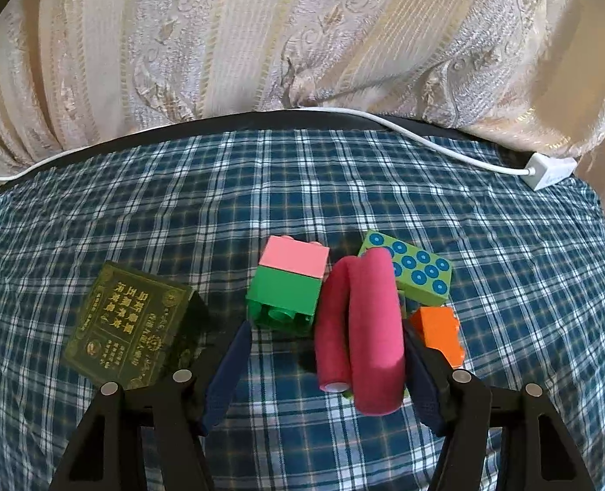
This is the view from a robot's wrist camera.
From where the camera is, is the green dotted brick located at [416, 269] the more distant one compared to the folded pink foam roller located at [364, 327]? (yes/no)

Yes

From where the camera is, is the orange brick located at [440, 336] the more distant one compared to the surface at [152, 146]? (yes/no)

No

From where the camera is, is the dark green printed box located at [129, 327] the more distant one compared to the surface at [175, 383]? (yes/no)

Yes

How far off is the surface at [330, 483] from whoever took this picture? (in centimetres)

Roughly 8.9 cm

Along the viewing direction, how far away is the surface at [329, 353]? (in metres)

Roughly 0.111 m

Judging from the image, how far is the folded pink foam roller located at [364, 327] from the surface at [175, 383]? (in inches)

Roughly 2.9 in

